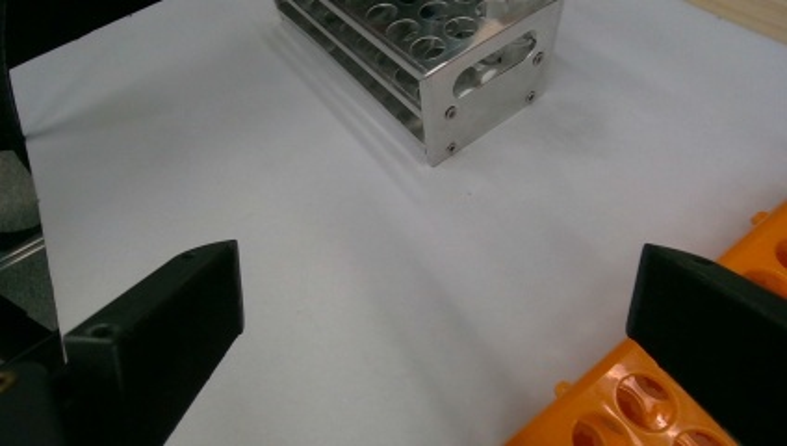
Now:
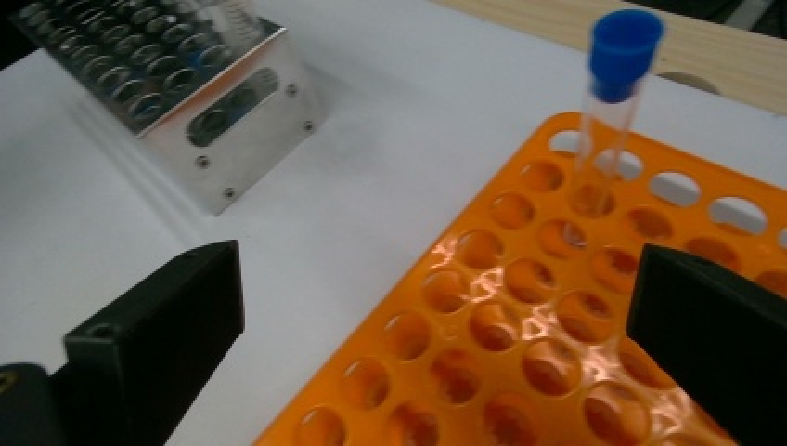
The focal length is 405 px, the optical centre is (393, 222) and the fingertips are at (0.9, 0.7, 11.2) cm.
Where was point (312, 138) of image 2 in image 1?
[529, 109]
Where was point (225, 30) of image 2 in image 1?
out of view
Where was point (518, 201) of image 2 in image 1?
out of view
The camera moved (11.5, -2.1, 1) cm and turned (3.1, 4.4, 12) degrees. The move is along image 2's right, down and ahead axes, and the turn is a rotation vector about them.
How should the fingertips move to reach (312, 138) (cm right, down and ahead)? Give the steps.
In image 1: (529, 109)
Lens distortion: small
With the camera's turn undone = (529, 109) rotated by (-3.1, -4.4, -12) degrees = (471, 113)
Disparity in x = 471 − 312 = 159 px
Pixels from centre = 471 − 393 = 78 px
Depth = (focal length × move right − pixels from centre × move ahead) ÷ disparity = (405 × 11.5 − 78 × 1) ÷ 159 = (4657.5 − 78) ÷ 159 = 4579.5 ÷ 159 = 28.8 cm
Right of the camera = (x − centre x) × depth ÷ focal length = (312 − 393) × 28.8 ÷ 405 = -5.8 cm
Down from the camera = (y − centre y) × depth ÷ focal length = (138 − 222) × 28.8 ÷ 405 = -6.0 cm
Offset = (right, down, depth) − fingertips = (-5.8, -6.0, 28.8) − (0.9, 0.7, 11.2) = (-6.7, -6.7, 17.6) cm
Would the fingertips close on that exact spot? no
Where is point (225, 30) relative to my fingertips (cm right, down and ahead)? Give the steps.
In image 1: out of view, so can't triangulate
Estimated depth ≈ 23.6 cm
Right of the camera ≈ -9.9 cm
Down from the camera ≈ -11.3 cm
Offset = (right, down, depth) − fingertips = (-9.9, -11.3, 23.6) − (0.9, 0.7, 11.2) = (-10.8, -12.0, 12.4) cm
Would the fingertips close on that exact spot? no
